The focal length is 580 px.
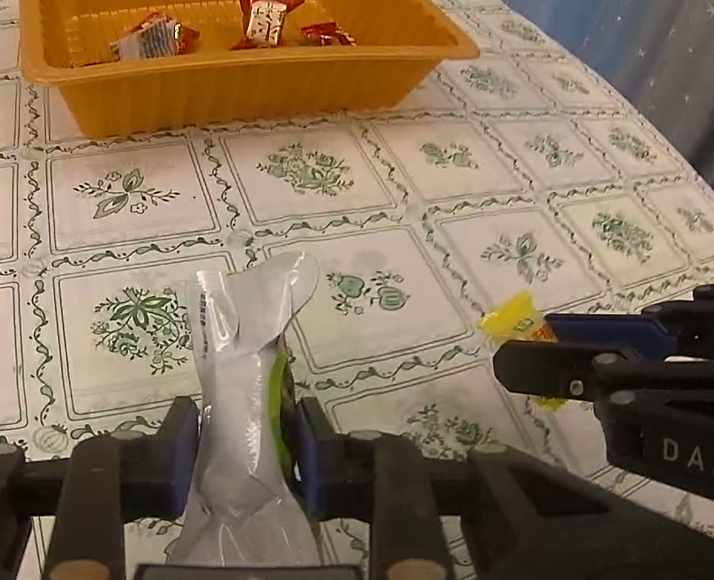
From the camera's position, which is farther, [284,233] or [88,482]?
[284,233]

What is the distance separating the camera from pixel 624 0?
97.1 cm

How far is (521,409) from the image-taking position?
257 millimetres

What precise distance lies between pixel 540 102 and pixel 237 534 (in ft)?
1.420

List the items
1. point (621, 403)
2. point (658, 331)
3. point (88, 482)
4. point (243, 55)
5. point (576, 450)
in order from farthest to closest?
point (243, 55)
point (576, 450)
point (658, 331)
point (621, 403)
point (88, 482)

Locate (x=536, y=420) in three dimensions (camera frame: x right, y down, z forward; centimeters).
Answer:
(8.5, 6.0, 25.5)

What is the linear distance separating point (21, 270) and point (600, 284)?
1.032ft

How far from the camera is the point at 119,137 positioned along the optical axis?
0.305 meters

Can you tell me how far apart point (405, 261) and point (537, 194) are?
0.418 feet

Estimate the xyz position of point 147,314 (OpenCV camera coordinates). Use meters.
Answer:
(-0.091, 0.011, 0.239)

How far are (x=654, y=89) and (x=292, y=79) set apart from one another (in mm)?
1105

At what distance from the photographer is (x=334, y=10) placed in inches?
17.49

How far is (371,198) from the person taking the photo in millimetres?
320

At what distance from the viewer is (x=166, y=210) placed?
27.8 cm

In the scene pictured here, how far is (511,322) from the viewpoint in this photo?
8.34 inches

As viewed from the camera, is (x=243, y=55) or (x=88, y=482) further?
(x=243, y=55)

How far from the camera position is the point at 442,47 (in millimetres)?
336

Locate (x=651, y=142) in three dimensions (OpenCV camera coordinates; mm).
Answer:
(277, -129, 469)

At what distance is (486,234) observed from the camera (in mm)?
325

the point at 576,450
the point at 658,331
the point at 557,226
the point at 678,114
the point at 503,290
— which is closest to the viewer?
the point at 658,331

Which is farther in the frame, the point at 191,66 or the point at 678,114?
the point at 678,114

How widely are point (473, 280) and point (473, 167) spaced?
0.323ft

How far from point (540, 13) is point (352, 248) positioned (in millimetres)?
862
